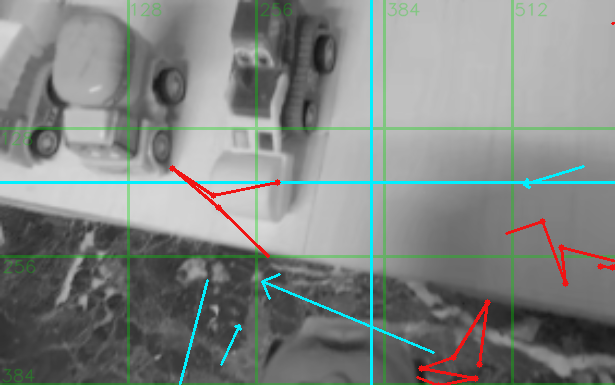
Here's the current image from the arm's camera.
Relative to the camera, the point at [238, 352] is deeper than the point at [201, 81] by 1.6 inches.
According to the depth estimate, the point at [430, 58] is 6.2 inches from the camera.
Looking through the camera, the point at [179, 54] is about 7.5 inches away.
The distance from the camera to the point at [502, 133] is 5.7 inches.
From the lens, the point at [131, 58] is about 6.2 inches away.
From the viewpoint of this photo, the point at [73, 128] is 6.2 inches away.
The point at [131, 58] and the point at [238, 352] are 5.2 inches apart.
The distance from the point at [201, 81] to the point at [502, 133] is 4.5 inches.
